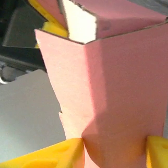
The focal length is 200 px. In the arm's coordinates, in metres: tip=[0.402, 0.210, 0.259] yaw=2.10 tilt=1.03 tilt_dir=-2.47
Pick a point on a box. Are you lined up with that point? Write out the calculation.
Box: pixel (112, 79)
Going straight down, the gripper lands at: (115, 146)
Error right in the picture ≈ 0.008 m
Error up in the picture ≈ 0.012 m
Picture right, in the arm's axes = (cos(yaw), sin(yaw)) = (cos(2.10), sin(2.10)) = (-0.505, 0.863)
Picture up, in the arm's axes = (-sin(yaw), cos(yaw)) = (-0.863, -0.505)
Move = error right × picture right + error up × picture up = 0.008 × (-0.505, 0.863) + 0.012 × (-0.863, -0.505) = (-0.014, 0.001) m
Goal = tip + move = (0.402, 0.210) + (-0.014, 0.001) = (0.388, 0.211) m
Distance to move = √((-0.014)² + 0.001²) = 0.014 m
Lined up (within 0.02 m)? 0.014 < 0.02, so yes
